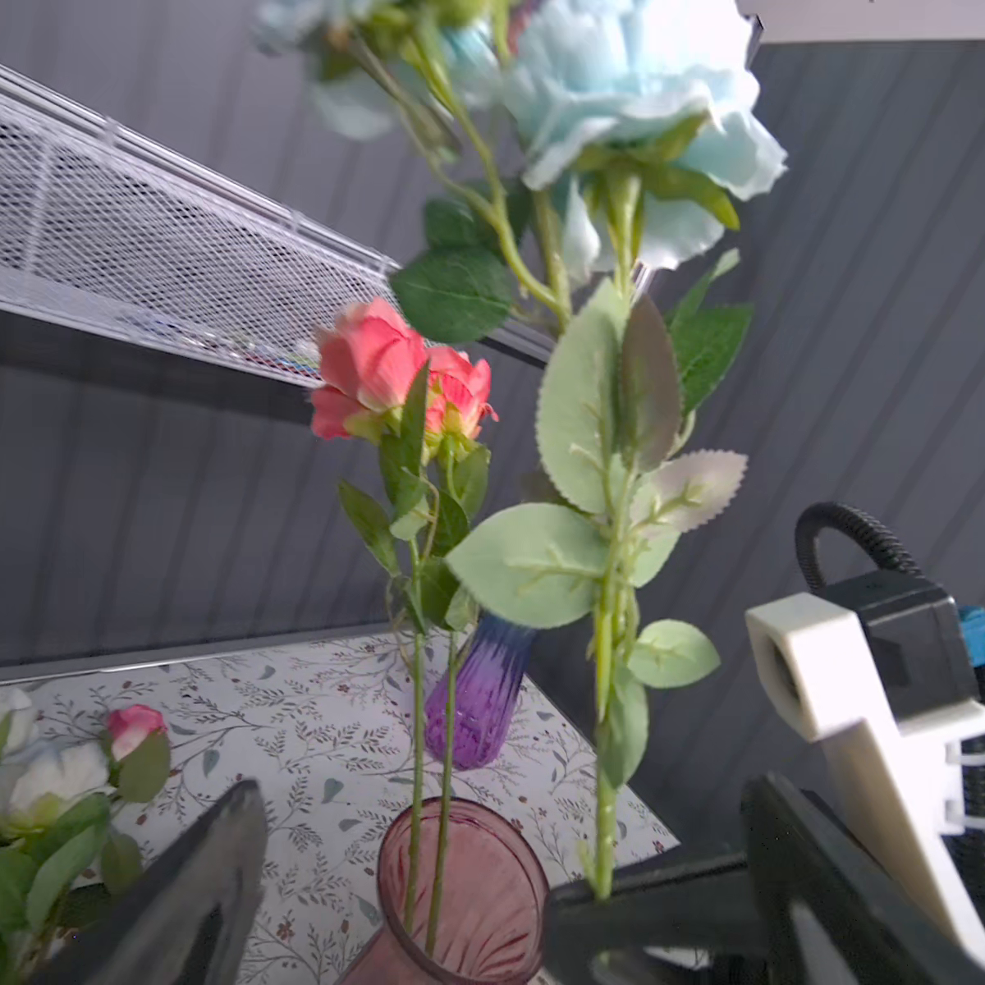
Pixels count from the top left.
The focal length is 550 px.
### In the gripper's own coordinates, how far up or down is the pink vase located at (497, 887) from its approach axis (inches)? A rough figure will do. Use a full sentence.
In the end effector's frame, the vertical correction needed to align with the pink vase located at (497, 887) is 10 in down.

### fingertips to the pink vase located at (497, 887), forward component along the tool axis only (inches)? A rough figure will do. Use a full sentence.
The along-axis distance from the fingertips to the pink vase located at (497, 887) works out to 5 in.

